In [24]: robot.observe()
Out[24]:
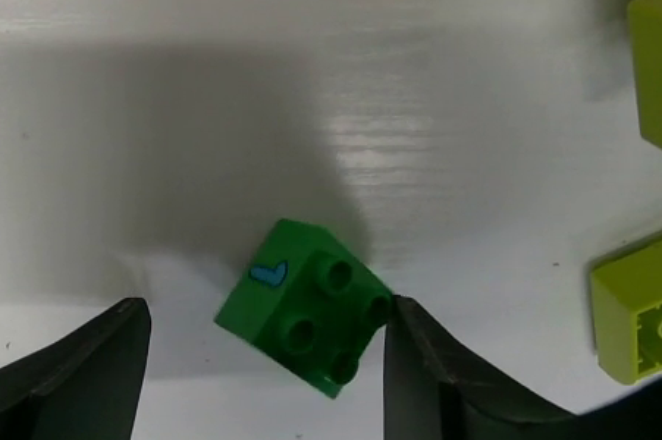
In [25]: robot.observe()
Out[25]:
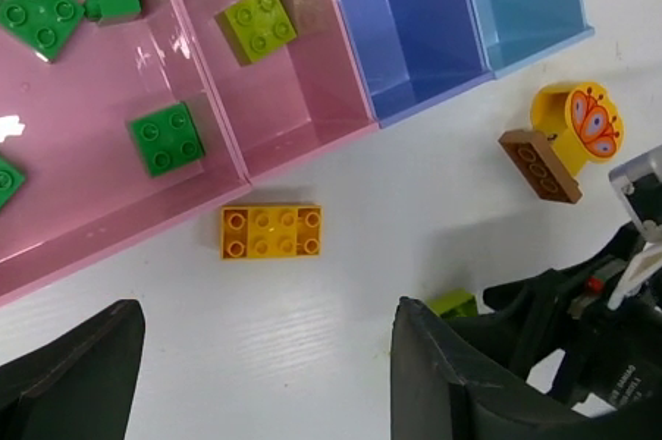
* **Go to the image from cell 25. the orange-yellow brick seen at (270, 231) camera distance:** 34.4 cm
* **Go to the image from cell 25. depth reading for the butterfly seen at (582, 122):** 39.2 cm
